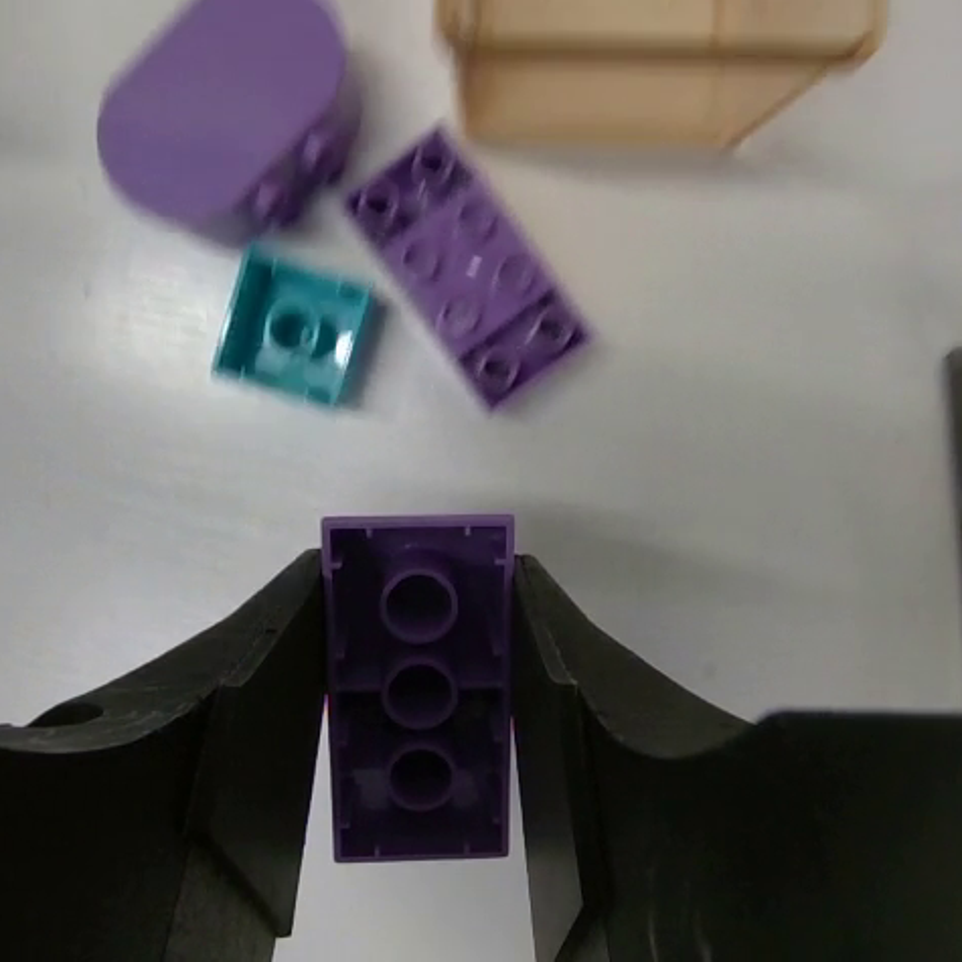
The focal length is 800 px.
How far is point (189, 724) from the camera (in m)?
0.071
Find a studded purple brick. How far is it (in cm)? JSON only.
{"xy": [418, 586], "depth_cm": 13.4}
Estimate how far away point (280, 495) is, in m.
0.215
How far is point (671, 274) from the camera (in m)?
0.208
